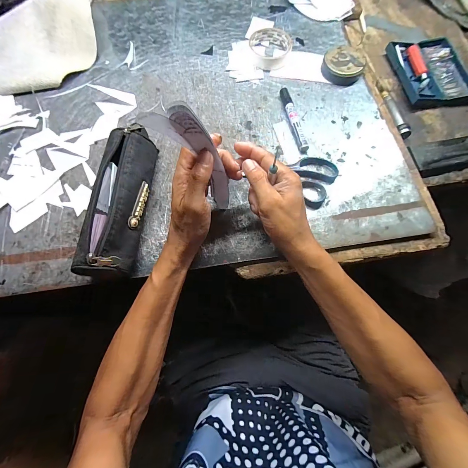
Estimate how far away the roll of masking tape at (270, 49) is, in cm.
47.8
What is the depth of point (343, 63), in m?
0.448
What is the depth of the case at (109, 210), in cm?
35.0
